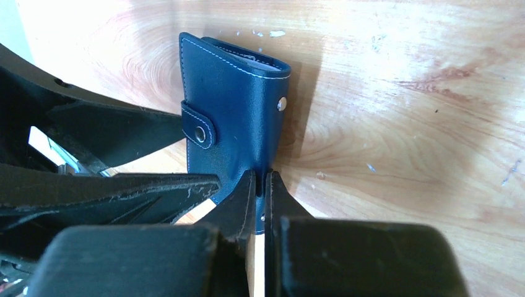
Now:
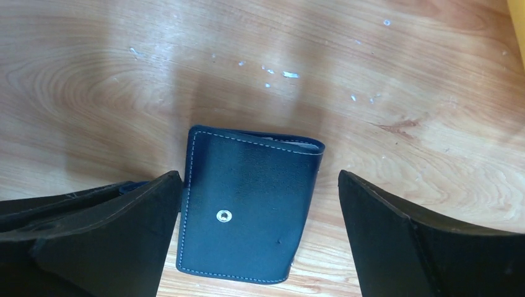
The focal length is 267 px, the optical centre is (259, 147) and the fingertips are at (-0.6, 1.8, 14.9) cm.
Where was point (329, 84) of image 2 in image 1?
[315, 34]
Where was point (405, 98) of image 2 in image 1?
[436, 30]
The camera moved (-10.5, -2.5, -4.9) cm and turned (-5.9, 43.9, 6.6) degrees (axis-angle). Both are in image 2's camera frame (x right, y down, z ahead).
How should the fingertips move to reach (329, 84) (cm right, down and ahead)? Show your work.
Same point in image 1: (315, 34)
Lens distortion: small
Without the rotation = (315, 34) rotated by (5.9, -43.9, -6.6) degrees = (68, -19)
Disparity in x = 68 − 329 = -261 px
Pixels from centre = 68 − 259 = -191 px
Depth = (focal length × move right − pixels from centre × move ahead) ÷ disparity = (267 × (-10.5) − (-191) × (-4.9)) ÷ (-261) = (-2803.5 − 935.9) ÷ (-261) = -3739.4 ÷ (-261) = 14.3 cm
Right of the camera = (x − centre x) × depth ÷ focal length = (329 − 259) × 14.3 ÷ 267 = 3.7 cm
Down from the camera = (y − centre y) × depth ÷ focal length = (84 − 147) × 14.3 ÷ 267 = -3.4 cm
Offset = (right, down, depth) − fingertips = (3.7, -3.4, 14.3) − (-0.6, 1.8, 14.9) = (4.3, -5.2, -0.6) cm
Between the fingers? no
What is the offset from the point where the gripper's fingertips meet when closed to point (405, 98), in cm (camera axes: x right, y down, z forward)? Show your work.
Same point in image 1: (436, 30)
Lens distortion: small
Without the rotation = (436, 30) rotated by (5.9, -43.9, -6.6) degrees = (199, 8)
Disparity in x = 199 − 405 = -206 px
Pixels from centre = 199 − 259 = -60 px
Depth = (focal length × move right − pixels from centre × move ahead) ÷ disparity = (267 × (-10.5) − (-60) × (-4.9)) ÷ (-206) = (-2803.5 − 294) ÷ (-206) = -3097.5 ÷ (-206) = 15.0 cm
Right of the camera = (x − centre x) × depth ÷ focal length = (405 − 259) × 15.0 ÷ 267 = 8.2 cm
Down from the camera = (y − centre y) × depth ÷ focal length = (98 − 147) × 15.0 ÷ 267 = -2.8 cm
Offset = (right, down, depth) − fingertips = (8.2, -2.8, 15.0) − (-0.6, 1.8, 14.9) = (8.8, -4.6, 0.1) cm
Between the fingers? no
